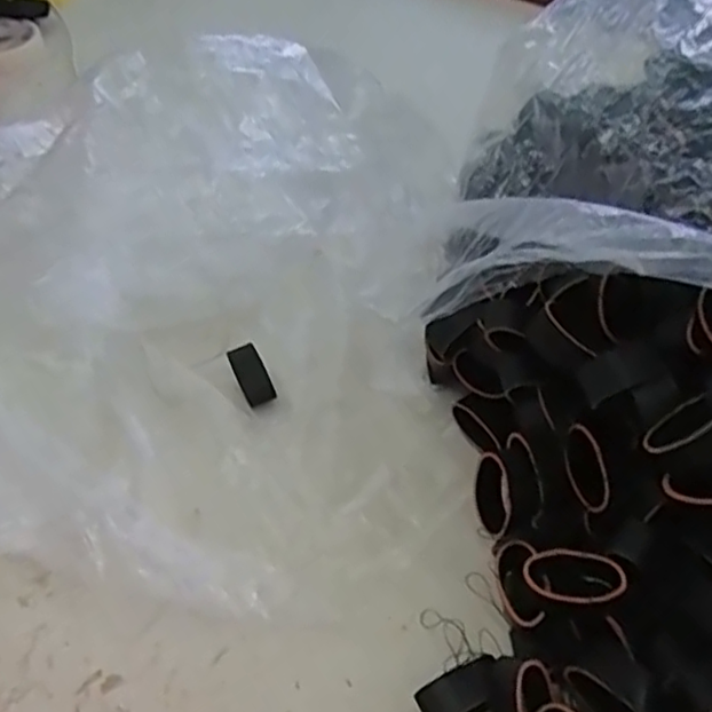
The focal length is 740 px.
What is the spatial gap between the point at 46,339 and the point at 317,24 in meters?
0.633

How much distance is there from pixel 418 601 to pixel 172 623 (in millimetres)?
119

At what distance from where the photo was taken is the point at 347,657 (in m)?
0.346

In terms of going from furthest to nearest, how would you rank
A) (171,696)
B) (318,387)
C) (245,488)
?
(318,387) > (245,488) > (171,696)

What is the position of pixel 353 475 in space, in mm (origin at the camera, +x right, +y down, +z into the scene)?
(-2, 65, 402)

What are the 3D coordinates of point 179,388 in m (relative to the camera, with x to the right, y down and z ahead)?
(-0.107, 0.020, 0.449)

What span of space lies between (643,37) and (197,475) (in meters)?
0.318

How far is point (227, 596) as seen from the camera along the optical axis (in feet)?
1.186

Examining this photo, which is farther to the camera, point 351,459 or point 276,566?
point 351,459

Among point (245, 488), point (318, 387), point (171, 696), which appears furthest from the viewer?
point (318, 387)

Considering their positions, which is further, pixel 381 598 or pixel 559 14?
pixel 559 14

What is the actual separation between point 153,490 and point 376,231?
21.9 centimetres

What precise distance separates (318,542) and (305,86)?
0.231 metres

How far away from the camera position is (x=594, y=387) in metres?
0.315

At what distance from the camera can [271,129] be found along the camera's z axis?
1.212 ft

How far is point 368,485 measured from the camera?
399mm

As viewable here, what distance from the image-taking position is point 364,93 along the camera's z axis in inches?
18.02

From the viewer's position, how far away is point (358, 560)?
14.72 inches

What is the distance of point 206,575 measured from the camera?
1.207 ft

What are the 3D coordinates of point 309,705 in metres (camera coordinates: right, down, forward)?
(-0.021, 0.157, 0.333)

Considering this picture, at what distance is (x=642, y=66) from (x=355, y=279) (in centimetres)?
21.8

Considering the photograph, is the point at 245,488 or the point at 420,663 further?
the point at 245,488

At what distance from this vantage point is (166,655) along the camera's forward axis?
34.9 cm
